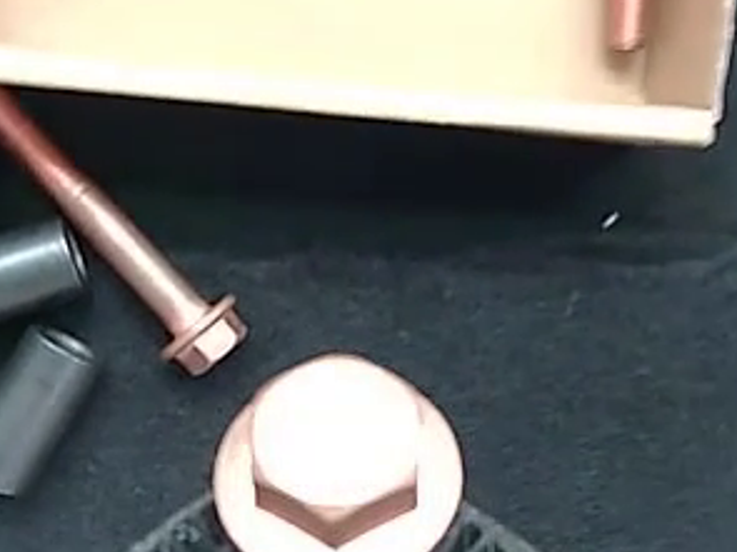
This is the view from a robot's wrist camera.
The copper bolt at (336, 468) lies at roughly 9.8 cm from the camera.
Pixel (108, 171) appears at a camera distance of 24.3 cm.
Between pixel (680, 425) and pixel (580, 121), the one closer to the camera is pixel (580, 121).
A straight line from pixel (108, 171) to the copper bolt at (336, 468) would be 15.8 cm long.
Pixel (133, 305) lies at roughly 24.6 cm from the camera.
The actual distance between pixel (580, 121) and pixel (93, 28) is close to 10.0 cm.
The range from the camera to pixel (31, 198) is 24.0 cm.
The real-world distance between pixel (31, 198) and pixel (680, 425) is approximately 15.1 cm.
